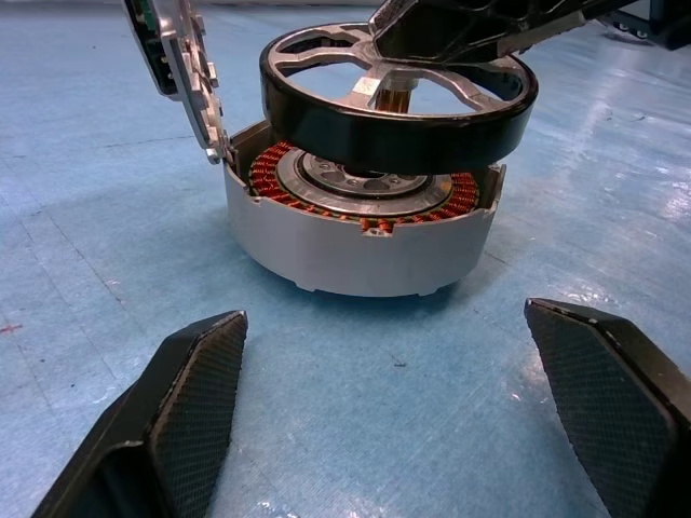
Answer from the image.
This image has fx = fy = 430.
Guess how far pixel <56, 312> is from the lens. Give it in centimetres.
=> 11.5 centimetres.
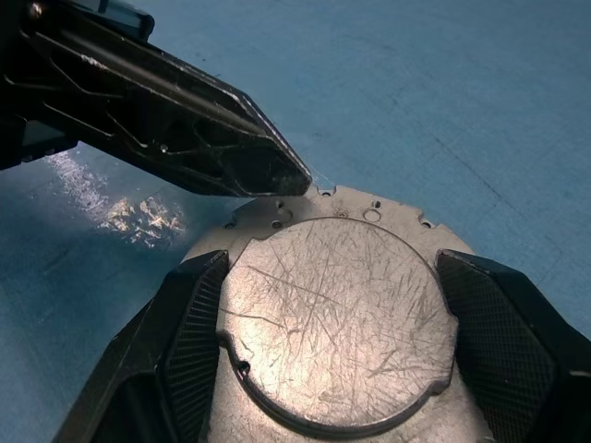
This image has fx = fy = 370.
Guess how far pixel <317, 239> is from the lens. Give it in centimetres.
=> 10.3 centimetres.
